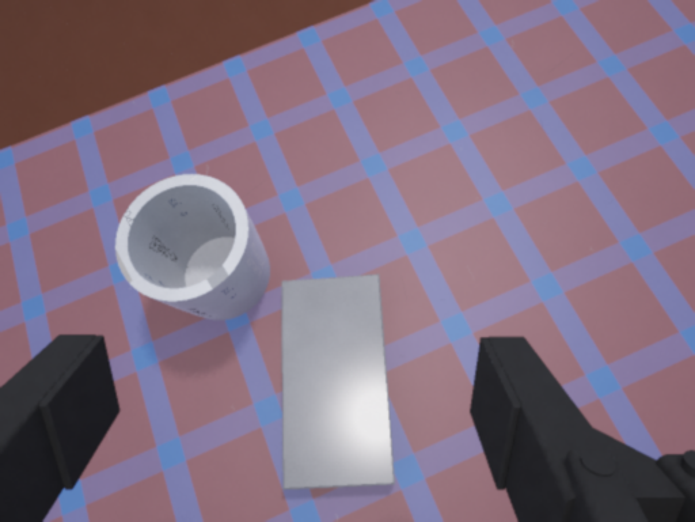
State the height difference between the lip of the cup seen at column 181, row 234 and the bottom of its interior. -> 2 inches.
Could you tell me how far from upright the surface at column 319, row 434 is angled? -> 90 deg.
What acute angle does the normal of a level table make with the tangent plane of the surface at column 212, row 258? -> 90 deg.
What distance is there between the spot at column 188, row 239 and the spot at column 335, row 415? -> 4 inches.
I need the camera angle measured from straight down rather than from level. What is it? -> 19 deg.
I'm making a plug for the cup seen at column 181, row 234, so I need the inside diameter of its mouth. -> 2 inches.
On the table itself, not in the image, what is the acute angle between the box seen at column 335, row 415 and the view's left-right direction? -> 87 deg.
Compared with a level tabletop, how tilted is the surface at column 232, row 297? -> 86 deg.
